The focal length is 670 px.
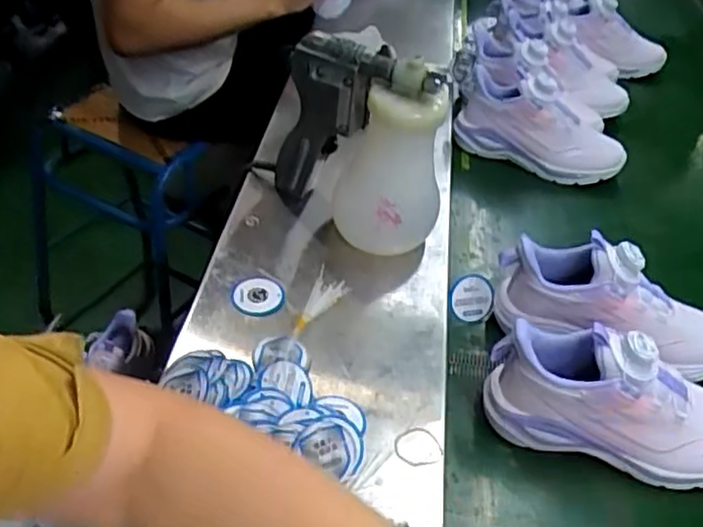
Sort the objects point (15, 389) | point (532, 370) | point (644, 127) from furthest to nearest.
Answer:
point (644, 127) > point (532, 370) > point (15, 389)

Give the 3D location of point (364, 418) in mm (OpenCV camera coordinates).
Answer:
(10, 123, 529)

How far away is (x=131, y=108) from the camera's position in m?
1.136

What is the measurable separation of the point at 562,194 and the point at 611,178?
0.060 m

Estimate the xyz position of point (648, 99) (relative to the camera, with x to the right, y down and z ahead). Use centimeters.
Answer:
(44.6, -24.6, 100.8)

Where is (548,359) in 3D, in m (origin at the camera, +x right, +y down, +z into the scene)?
(0.166, 0.082, 0.567)

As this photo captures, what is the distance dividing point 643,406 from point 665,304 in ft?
0.449

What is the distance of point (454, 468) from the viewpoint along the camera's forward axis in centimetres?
54.9

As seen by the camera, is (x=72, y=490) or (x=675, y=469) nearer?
(x=72, y=490)

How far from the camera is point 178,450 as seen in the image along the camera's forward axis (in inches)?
13.74

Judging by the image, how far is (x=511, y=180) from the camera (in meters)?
0.850

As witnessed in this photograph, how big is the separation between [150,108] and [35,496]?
0.875 m

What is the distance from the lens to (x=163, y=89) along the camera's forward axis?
1.058 m

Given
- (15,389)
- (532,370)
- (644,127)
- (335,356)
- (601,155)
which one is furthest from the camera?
(644,127)

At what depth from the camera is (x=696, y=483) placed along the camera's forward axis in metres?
0.544

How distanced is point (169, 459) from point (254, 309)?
0.869 ft

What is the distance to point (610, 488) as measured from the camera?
0.547 metres

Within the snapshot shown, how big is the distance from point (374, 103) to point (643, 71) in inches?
25.55

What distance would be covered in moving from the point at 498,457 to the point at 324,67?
370 mm

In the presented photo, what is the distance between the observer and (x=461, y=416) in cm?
58.8

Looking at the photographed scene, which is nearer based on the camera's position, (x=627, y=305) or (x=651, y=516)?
(x=651, y=516)

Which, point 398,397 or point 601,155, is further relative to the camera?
point 601,155

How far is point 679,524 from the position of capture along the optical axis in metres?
0.531
